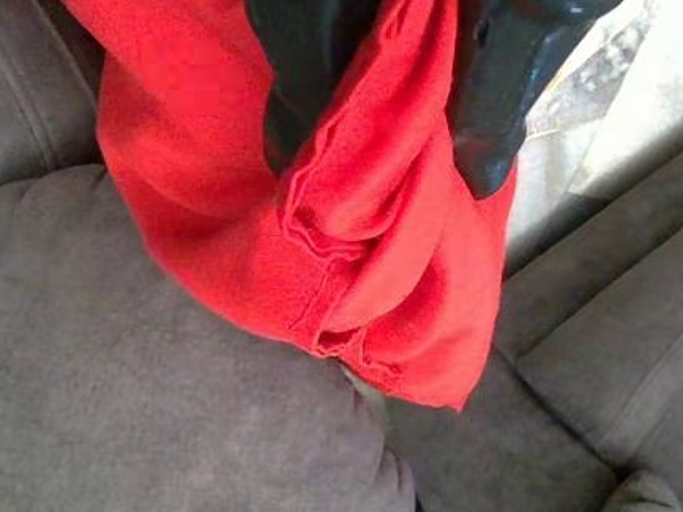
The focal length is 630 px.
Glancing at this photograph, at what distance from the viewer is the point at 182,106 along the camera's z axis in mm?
117

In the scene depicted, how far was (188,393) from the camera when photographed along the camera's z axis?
236mm

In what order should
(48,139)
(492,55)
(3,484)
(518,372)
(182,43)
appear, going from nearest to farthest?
(492,55), (182,43), (3,484), (48,139), (518,372)

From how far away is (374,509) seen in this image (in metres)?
0.304

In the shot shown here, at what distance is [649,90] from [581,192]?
0.715ft

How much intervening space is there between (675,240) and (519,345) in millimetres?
292

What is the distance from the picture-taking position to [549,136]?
3.354ft

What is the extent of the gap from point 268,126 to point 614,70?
1.075 meters

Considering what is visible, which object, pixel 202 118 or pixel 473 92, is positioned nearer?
pixel 473 92

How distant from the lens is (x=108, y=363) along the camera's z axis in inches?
8.97

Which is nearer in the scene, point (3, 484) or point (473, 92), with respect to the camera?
point (473, 92)

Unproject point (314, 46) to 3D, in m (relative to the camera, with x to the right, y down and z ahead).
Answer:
(-0.003, -0.021, 0.061)

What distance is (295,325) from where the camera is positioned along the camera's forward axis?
79 mm

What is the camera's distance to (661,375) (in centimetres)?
81.0

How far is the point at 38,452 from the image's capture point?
8.76 inches

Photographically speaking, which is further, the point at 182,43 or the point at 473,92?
the point at 182,43

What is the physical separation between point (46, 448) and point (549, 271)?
0.899 meters

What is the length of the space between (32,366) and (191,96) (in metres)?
0.150

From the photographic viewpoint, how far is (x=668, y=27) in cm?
100.5

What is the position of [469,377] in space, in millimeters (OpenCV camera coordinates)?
(26, 25, 128)

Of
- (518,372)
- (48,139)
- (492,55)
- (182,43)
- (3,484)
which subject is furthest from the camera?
(518,372)

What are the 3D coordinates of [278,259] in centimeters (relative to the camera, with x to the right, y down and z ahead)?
(-0.7, 0.0, 7.5)

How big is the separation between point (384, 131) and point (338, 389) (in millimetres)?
238
